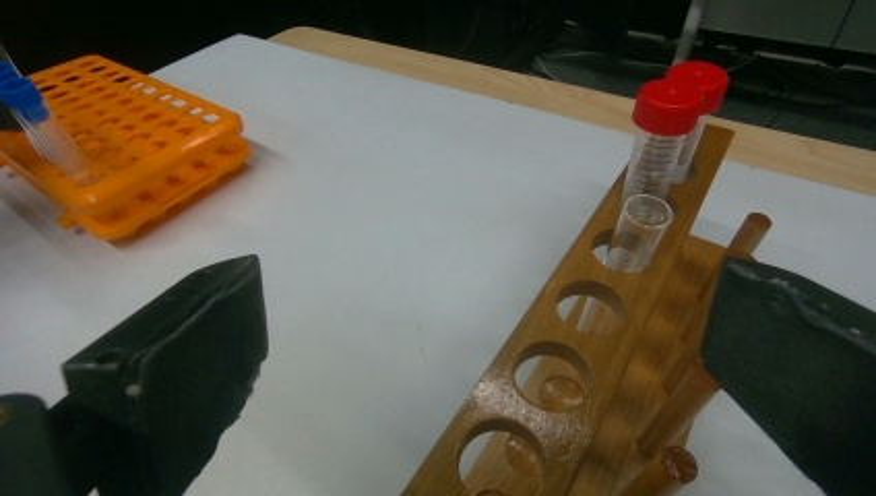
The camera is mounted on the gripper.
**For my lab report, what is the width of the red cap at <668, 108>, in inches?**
About 0.8 in

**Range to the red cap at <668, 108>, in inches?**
About 5.8 in

